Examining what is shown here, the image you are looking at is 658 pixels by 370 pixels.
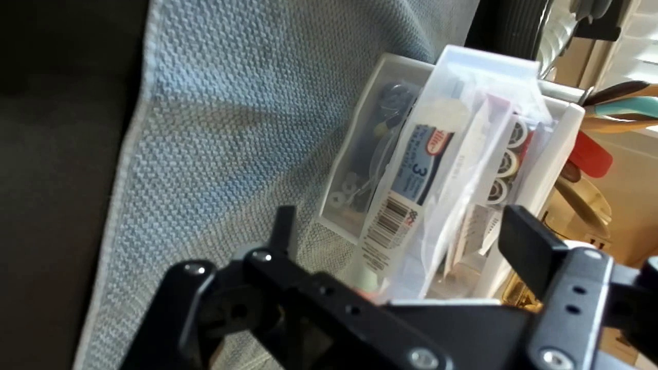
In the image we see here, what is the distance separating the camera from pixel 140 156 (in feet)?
0.606

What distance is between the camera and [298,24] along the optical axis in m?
0.236

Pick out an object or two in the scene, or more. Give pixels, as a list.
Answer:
- top drawer (506, 61)

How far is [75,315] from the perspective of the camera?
19.1 centimetres

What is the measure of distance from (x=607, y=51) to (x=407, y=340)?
118.9cm

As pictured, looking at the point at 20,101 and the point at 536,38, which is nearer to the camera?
the point at 20,101

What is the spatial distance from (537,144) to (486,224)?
0.069m

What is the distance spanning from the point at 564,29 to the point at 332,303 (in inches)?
25.81

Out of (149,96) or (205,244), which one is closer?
(149,96)

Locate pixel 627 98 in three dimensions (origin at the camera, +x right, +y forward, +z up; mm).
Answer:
(349, 446, 103)

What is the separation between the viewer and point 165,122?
18.8cm

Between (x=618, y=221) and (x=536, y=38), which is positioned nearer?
(x=536, y=38)

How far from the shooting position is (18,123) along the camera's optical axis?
5.61 inches

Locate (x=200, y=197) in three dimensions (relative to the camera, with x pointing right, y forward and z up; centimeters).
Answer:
(-7.9, 22.8, -0.7)

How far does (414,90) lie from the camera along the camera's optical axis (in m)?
0.321

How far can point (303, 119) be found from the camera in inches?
10.99

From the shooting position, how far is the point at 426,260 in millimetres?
184

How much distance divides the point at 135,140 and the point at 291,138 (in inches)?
4.64
